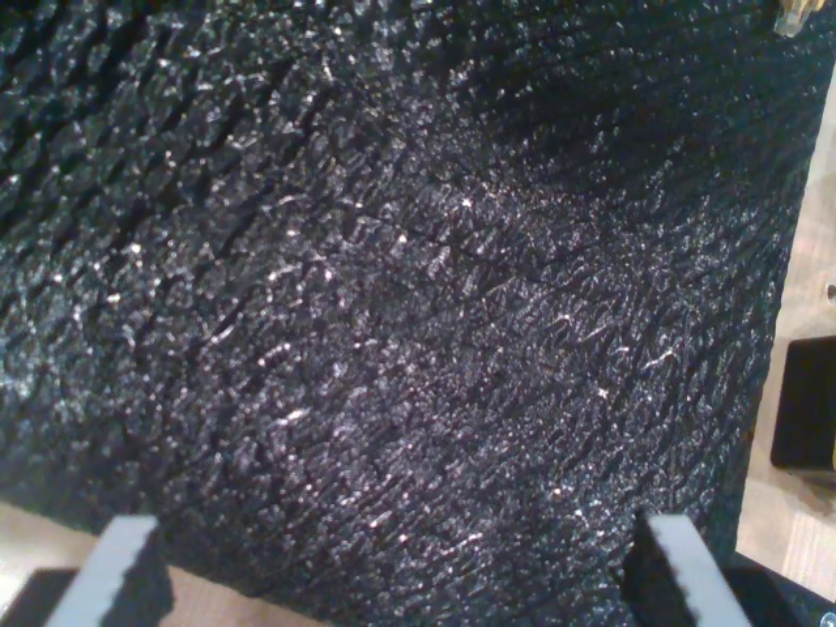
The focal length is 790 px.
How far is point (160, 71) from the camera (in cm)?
21.0
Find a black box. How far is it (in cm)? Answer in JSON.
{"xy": [803, 405], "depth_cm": 39.4}
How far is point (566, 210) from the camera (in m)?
0.262
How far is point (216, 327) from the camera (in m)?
0.203
